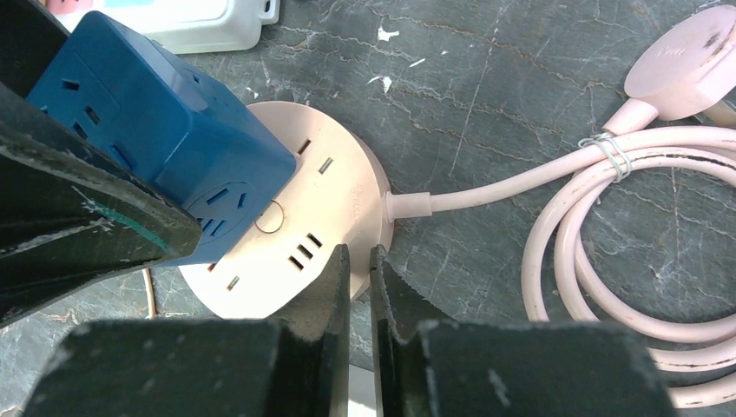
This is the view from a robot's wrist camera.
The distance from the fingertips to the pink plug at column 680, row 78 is 0.131 meters.
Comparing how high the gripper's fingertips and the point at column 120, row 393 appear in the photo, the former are higher.
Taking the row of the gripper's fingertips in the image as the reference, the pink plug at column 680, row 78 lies above it.
